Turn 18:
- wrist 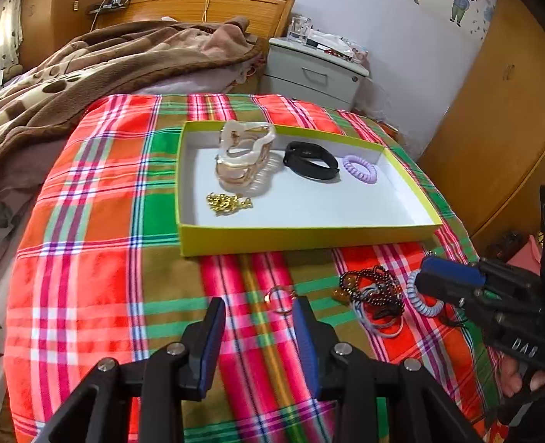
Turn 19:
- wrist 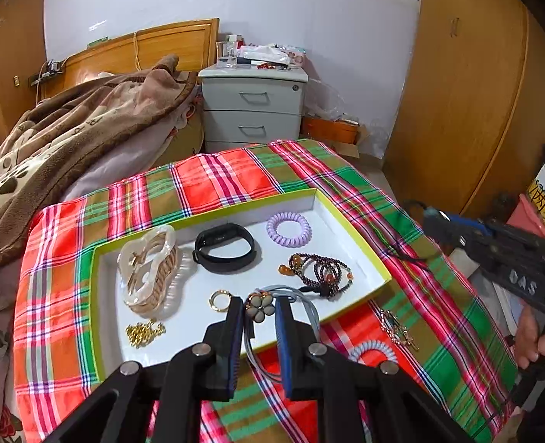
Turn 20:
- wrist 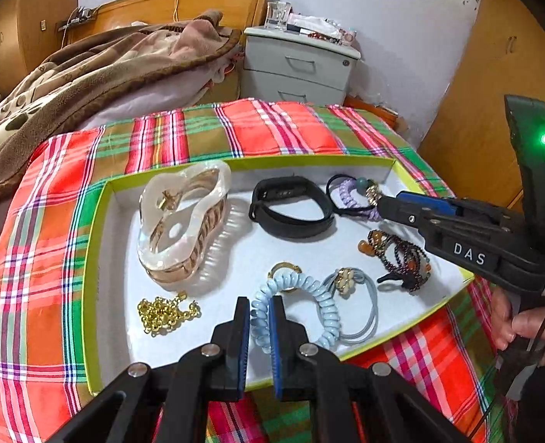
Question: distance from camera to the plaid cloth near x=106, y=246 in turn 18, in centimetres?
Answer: ~14.6 centimeters.

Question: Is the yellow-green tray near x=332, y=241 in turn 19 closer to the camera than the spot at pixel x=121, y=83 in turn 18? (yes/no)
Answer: Yes.

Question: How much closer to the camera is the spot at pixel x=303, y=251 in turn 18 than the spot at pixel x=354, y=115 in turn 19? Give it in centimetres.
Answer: 105.3 centimeters.

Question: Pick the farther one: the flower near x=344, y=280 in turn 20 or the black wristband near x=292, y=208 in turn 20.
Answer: The black wristband.

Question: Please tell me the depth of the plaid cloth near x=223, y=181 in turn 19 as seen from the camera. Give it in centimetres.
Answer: ~33.3 centimeters.

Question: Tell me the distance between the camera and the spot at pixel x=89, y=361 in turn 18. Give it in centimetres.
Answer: ~9.3 centimeters.

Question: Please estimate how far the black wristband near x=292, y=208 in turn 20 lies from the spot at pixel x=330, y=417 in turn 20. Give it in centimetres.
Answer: ~16.4 centimeters.

